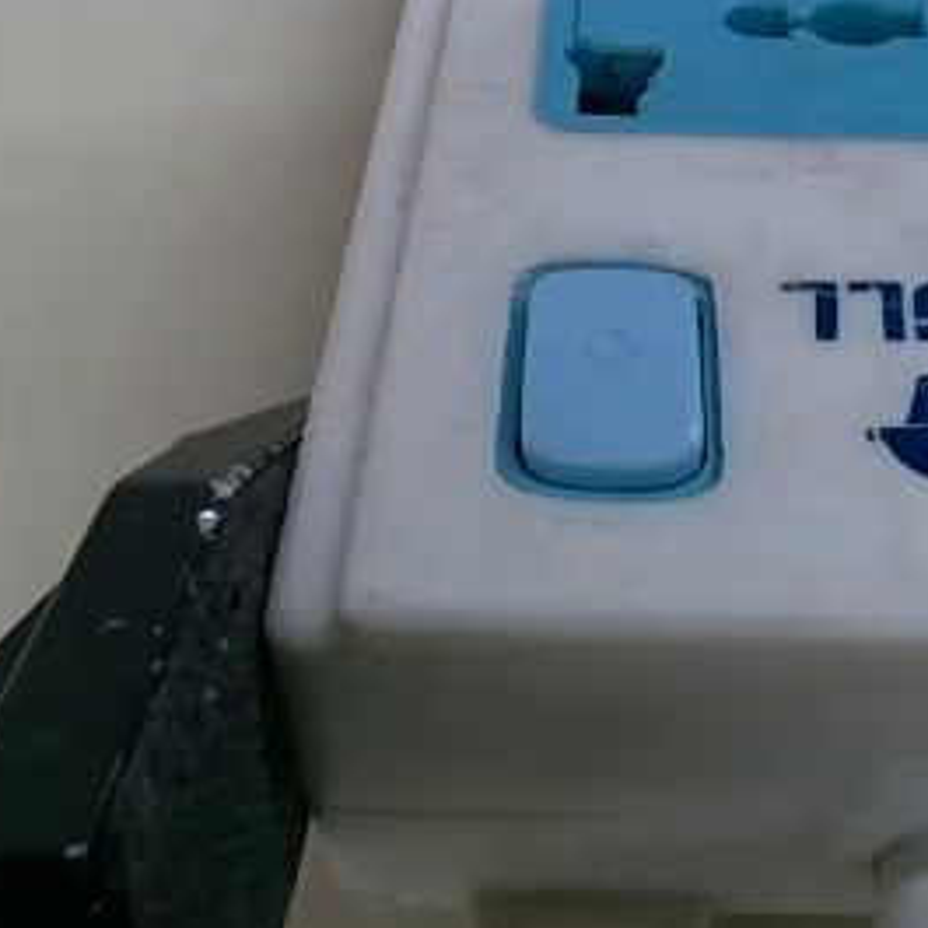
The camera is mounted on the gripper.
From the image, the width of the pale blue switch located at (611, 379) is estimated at 1 centimeter.
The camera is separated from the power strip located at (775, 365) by 9 centimeters.
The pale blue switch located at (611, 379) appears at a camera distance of 8 centimeters.
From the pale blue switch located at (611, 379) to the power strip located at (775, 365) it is 1 centimeter.
